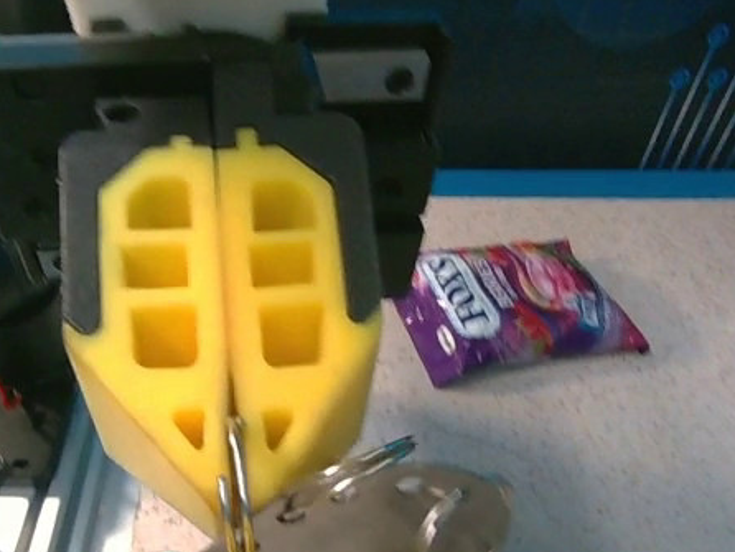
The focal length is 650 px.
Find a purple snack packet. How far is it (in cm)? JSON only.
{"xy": [480, 308], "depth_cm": 46.7}
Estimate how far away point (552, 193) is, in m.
0.651
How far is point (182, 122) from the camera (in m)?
0.118
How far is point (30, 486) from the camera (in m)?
0.389
